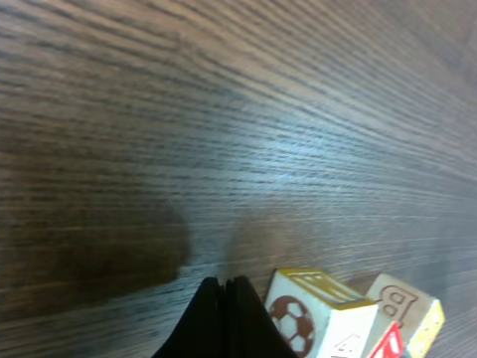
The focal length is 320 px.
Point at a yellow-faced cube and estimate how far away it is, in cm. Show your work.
Position in the image: (323, 314)
Opposite edges: (266, 298), (367, 335)
Apparent span = sqrt((367 - 266)^2 + (335 - 298)^2) = 108 px
Real span ≈ 3.8 cm
Distance = focal length * real span / apparent span = 320 * 3.8 / 108 = 11.3 cm
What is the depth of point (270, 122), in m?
0.107
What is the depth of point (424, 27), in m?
0.147
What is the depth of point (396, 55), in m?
0.139
